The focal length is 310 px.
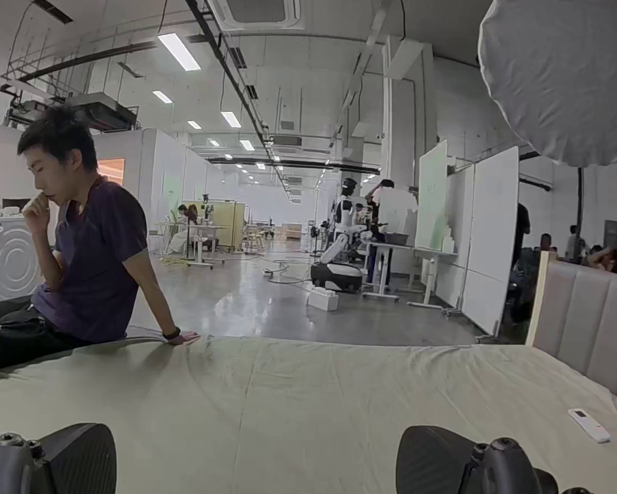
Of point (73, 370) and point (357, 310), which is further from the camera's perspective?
point (357, 310)

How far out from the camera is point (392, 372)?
31.55 inches

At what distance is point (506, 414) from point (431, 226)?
148.68 inches

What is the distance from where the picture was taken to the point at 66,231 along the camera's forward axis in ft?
2.296

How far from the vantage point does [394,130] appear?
551.9 centimetres

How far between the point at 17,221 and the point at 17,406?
2.272 metres

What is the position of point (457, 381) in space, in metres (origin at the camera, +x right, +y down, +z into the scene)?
(0.421, 0.352, 0.750)

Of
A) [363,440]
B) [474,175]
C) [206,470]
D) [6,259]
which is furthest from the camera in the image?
[474,175]

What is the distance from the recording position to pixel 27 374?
492 millimetres

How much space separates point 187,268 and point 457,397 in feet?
16.287

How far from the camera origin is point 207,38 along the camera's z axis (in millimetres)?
3814

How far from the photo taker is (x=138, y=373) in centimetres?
62.7

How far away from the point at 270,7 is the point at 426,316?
3868 mm

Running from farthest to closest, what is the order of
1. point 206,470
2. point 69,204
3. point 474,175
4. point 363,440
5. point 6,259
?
point 474,175
point 6,259
point 69,204
point 363,440
point 206,470

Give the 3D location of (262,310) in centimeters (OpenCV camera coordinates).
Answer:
(-46.8, 64.9, 311.6)

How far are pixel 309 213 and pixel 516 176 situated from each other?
181.63 inches

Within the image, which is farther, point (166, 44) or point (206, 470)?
point (166, 44)

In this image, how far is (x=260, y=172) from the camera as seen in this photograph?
256.93 inches

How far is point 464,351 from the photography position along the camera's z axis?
985 mm

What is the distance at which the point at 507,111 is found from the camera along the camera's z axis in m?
1.122

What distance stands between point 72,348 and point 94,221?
378 millimetres

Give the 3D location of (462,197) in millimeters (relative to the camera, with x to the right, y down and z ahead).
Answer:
(1962, -660, 3686)
